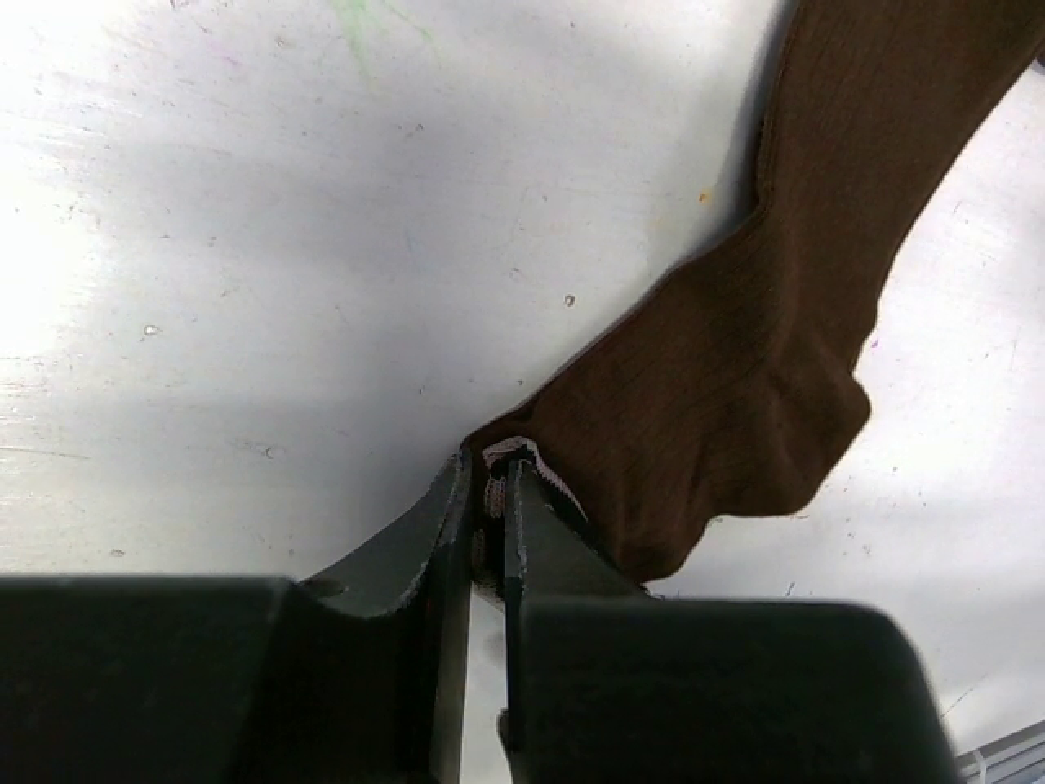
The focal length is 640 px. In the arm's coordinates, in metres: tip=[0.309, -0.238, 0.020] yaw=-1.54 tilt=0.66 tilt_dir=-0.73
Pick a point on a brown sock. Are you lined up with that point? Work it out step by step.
Brown sock: pixel (720, 404)
Where the gripper would land, going straight down: (482, 458)
Error right in the image ~ 0.071 m
Error up in the image ~ 0.002 m
Image right, in the arm's axes = (cos(yaw), sin(yaw)) = (cos(-1.54), sin(-1.54)) = (0.031, -1.000)
Image up, in the arm's axes = (-sin(yaw), cos(yaw)) = (1.000, 0.031)
Move = error right * image right + error up * image up = 0.071 * (0.031, -1.000) + 0.002 * (1.000, 0.031) = (0.004, -0.071) m
New position = tip + move = (0.309, -0.238) + (0.004, -0.071) = (0.313, -0.309) m
Distance to move = sqrt(0.004**2 + (-0.071)**2) = 0.071 m
Lined up (within 0.02 m)? 0.071 >= 0.02, so no
